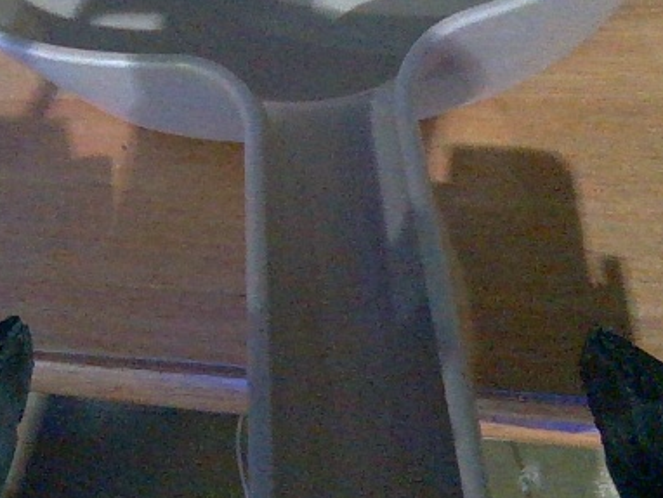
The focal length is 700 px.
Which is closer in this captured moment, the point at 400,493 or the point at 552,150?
the point at 400,493

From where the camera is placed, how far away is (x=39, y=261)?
19.0 cm

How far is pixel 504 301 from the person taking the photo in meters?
0.174

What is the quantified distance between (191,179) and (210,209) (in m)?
0.011

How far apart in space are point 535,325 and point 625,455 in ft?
0.243

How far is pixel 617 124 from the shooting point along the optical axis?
18.1cm

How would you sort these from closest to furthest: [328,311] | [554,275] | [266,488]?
[266,488]
[328,311]
[554,275]

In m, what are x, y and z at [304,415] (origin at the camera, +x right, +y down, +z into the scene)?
(-0.004, 0.024, 0.103)

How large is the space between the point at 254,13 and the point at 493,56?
8.0 centimetres

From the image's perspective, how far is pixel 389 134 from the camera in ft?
0.390

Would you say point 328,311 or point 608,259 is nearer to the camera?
point 328,311

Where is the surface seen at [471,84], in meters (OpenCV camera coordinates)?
(0.031, -0.038, 0.160)

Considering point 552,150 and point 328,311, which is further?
point 552,150

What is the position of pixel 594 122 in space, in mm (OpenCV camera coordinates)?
(66, -32, 182)

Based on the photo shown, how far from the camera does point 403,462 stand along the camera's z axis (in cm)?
10.3

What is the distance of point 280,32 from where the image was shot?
0.194 meters

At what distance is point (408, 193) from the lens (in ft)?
0.358

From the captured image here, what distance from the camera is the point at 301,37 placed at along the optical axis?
0.192 m

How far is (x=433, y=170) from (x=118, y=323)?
9.3cm

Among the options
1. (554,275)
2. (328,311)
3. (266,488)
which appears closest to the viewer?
(266,488)

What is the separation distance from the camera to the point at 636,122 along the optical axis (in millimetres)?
181

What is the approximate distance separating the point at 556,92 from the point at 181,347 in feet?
0.386

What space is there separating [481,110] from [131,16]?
106 mm
